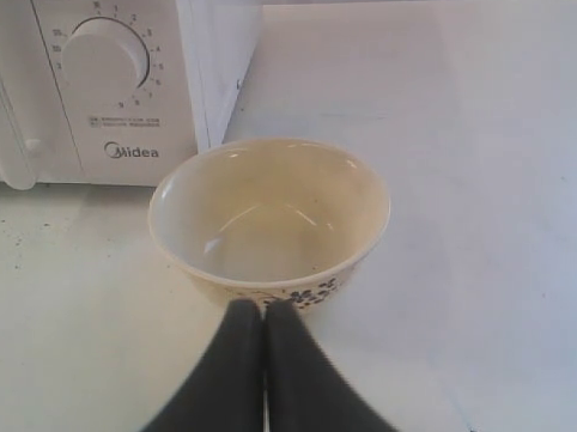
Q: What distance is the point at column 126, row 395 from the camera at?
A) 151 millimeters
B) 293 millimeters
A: B
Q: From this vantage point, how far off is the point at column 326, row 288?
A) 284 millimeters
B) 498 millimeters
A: A
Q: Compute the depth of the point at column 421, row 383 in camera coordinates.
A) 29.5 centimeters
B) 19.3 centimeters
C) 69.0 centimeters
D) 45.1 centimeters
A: A
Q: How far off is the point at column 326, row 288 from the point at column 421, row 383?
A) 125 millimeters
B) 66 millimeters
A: B
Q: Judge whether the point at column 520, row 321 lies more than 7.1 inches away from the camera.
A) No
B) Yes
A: B
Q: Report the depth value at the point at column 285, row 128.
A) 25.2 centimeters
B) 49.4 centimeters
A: B
